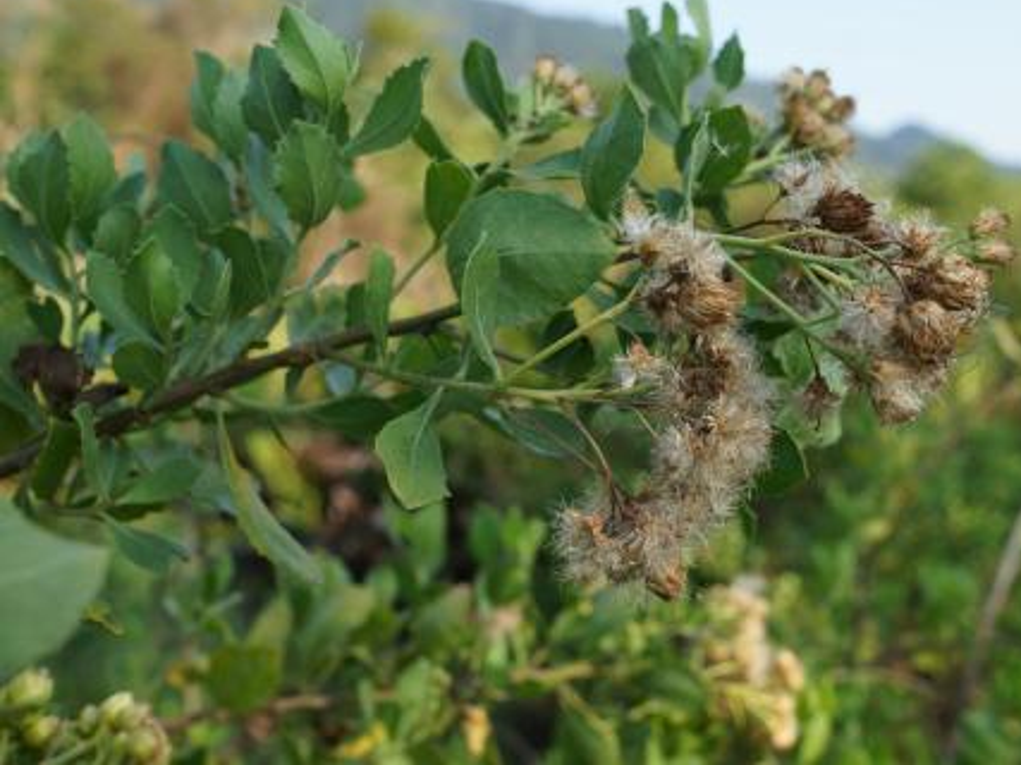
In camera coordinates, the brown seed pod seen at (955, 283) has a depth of 23.3 centimetres.
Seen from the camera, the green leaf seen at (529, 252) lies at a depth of 23.6 centimetres.
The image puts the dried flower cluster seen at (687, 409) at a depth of 23.2 centimetres.
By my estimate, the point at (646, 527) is 23.8 centimetres from the camera.
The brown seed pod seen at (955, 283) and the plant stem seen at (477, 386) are 5.7 centimetres apart.
